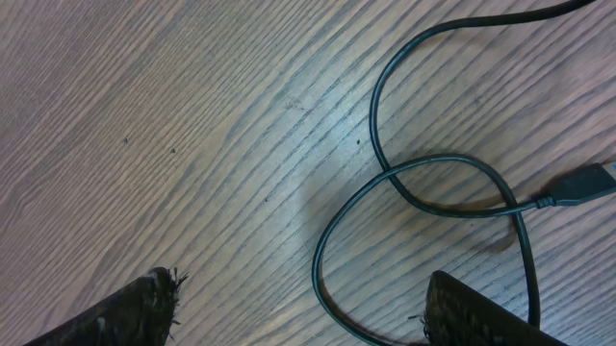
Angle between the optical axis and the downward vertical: 14°
